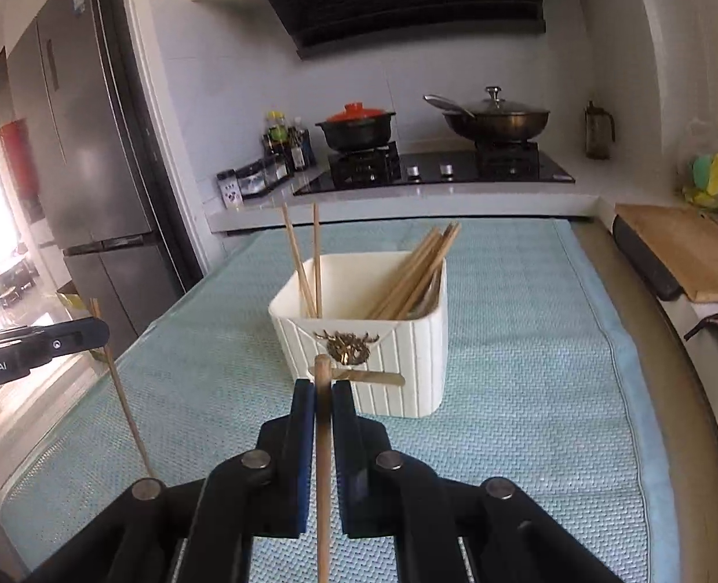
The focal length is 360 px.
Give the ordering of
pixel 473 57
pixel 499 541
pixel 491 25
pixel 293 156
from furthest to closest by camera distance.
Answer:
pixel 293 156 > pixel 473 57 > pixel 491 25 > pixel 499 541

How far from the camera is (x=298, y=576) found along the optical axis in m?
0.213

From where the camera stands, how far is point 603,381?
326 millimetres

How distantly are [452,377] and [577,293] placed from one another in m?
0.263

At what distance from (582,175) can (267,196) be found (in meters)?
0.913

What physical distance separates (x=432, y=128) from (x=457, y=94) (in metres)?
0.168

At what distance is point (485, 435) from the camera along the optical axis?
311 millimetres

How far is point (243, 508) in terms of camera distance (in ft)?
0.195

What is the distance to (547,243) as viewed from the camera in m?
0.617

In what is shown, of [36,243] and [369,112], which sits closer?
[369,112]

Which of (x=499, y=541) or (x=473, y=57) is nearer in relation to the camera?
(x=499, y=541)

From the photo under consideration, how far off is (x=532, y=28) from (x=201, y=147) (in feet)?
3.748

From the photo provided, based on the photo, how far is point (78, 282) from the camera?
132.4 cm

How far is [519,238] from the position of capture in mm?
649

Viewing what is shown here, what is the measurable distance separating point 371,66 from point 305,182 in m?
0.535

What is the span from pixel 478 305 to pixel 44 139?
1.627 meters

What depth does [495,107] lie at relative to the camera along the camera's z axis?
2.639ft

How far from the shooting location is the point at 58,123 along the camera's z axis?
2.810ft

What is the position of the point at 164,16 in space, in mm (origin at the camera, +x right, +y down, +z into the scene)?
(-533, -809, 681)

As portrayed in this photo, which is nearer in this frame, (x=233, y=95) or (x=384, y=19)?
(x=384, y=19)

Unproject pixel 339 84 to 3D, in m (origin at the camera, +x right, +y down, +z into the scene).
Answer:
(-0.055, -0.789, 1.191)

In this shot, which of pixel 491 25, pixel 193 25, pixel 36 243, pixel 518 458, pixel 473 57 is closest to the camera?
pixel 518 458

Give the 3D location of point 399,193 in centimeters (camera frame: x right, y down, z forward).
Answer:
(9.8, -23.2, 81.7)
